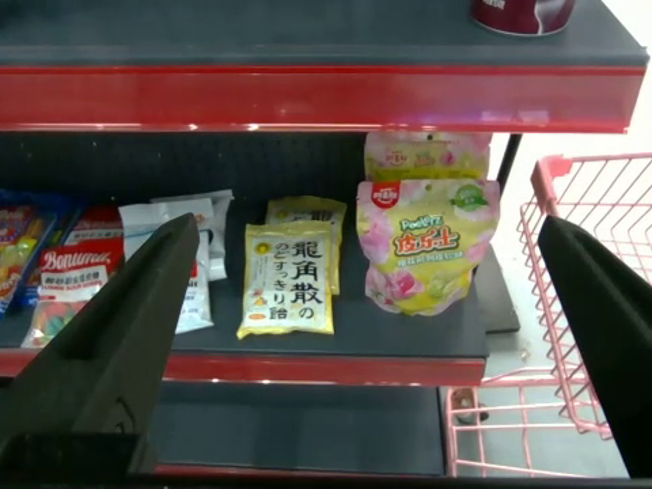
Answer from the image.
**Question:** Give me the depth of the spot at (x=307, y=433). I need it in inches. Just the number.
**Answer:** 36.0

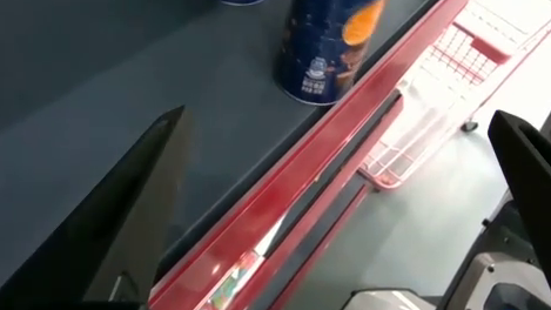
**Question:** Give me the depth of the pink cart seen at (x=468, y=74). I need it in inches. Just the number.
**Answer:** 30.4

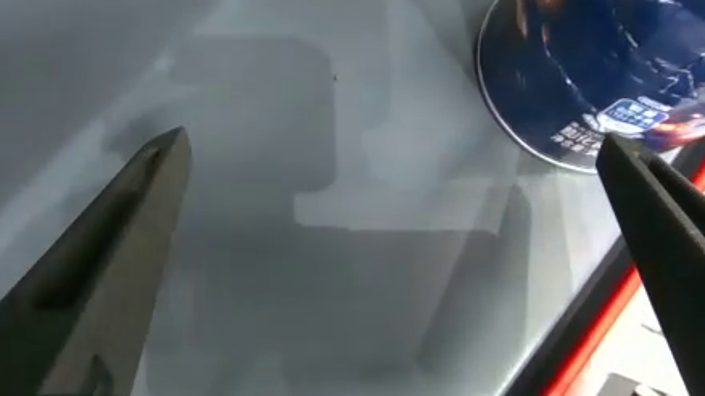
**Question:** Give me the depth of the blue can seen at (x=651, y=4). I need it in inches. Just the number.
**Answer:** 3.5

